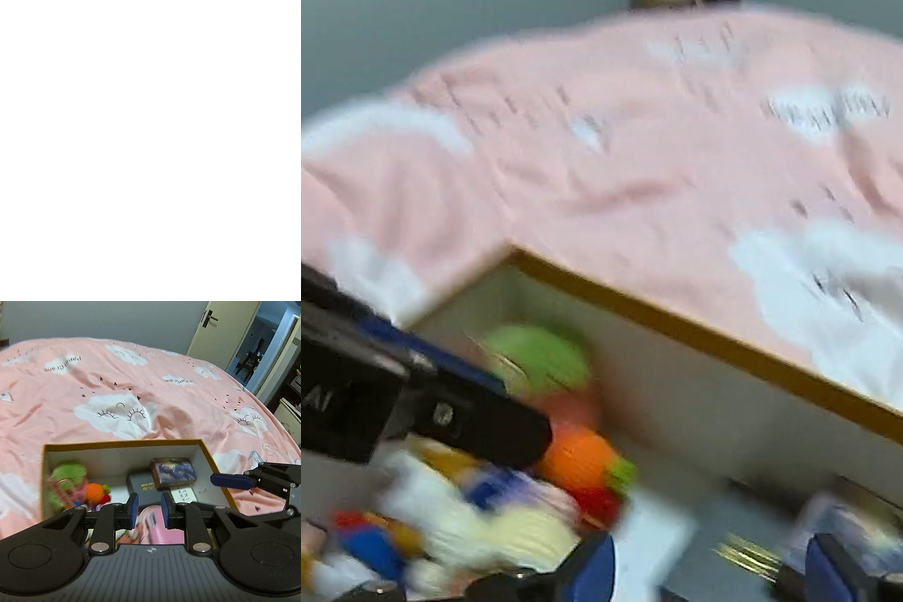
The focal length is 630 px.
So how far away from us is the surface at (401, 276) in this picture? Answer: 18.8 in.
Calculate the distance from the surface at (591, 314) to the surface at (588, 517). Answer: 4.3 in.
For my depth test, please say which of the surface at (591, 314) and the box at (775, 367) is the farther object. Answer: The surface at (591, 314).
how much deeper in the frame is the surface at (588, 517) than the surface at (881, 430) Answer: 2.8 in.
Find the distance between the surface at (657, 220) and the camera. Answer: 21.3 in.
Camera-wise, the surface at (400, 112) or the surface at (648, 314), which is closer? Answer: The surface at (648, 314).
